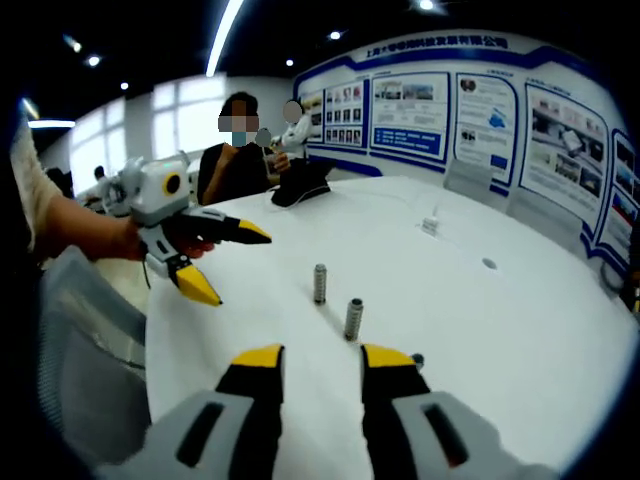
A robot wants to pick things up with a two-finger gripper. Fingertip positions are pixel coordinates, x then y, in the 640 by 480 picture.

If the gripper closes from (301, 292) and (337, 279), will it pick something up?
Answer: Yes

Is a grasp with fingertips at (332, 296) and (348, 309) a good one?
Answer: No

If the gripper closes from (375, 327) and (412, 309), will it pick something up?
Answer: No

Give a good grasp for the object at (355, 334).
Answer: [[344, 313], [361, 329]]

